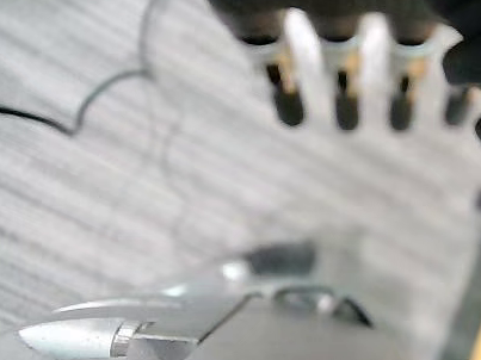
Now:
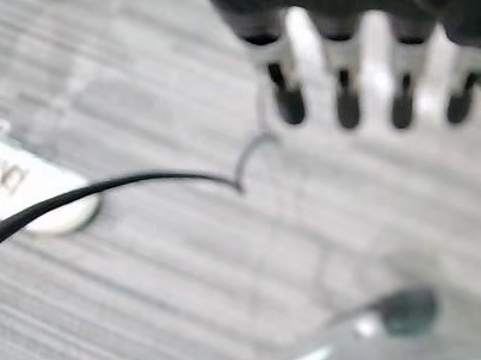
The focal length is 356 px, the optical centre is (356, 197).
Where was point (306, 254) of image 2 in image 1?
[181, 196]
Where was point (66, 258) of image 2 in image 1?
out of view
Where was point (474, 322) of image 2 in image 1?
[346, 280]
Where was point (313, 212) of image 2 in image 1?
[196, 153]
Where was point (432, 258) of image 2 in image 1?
[316, 216]
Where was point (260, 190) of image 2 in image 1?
[134, 120]
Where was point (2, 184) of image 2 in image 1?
out of view
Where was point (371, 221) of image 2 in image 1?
[260, 171]
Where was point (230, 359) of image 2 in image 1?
[75, 297]
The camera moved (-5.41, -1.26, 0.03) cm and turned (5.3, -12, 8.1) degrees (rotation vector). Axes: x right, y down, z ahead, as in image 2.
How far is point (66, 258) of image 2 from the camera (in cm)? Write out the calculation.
In image 1: out of view, so can't triangulate
Depth by eye ≈ 49.7 cm
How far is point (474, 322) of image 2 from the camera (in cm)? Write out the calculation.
In image 1: (346, 280)
Lens distortion: small
Corrected for the turn = (346, 280) rotated by (-5.3, 12, -8.1) degrees = (437, 313)
Shift in x = 437 - 474 = -37 px
Pixels from centre = 437 - 356 = 81 px
Depth = (focal length · move right - pixels from centre · move ahead) / shift = (356 · (-5.41) - 81 · 0.03) / (-37) = (-1925.96 - 2.43) / (-37) = -1928.39 / (-37) = 52.1 cm
